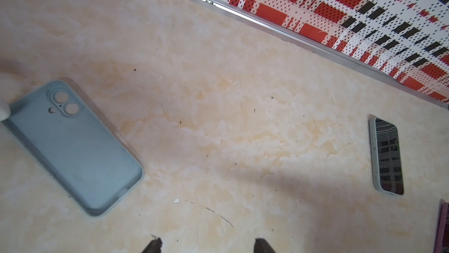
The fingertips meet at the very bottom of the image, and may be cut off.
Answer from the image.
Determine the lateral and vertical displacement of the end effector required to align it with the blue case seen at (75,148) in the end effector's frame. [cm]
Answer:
15.2 centimeters to the left / 0.0 centimeters up
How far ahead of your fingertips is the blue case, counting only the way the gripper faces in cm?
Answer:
roughly 12.1 centimeters
